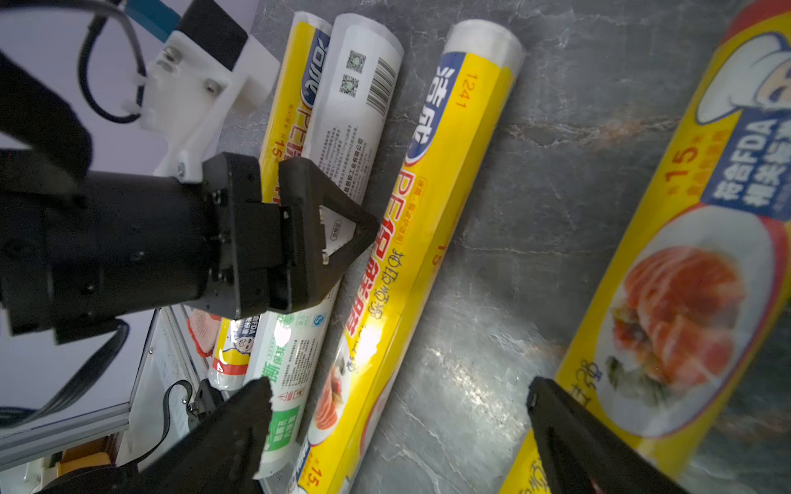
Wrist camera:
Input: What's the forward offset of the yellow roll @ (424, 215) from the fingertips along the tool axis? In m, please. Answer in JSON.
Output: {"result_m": 0.070}
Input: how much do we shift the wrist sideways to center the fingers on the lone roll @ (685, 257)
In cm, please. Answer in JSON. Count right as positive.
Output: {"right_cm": 8.8}
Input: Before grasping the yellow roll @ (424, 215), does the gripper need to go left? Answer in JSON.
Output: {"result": false}
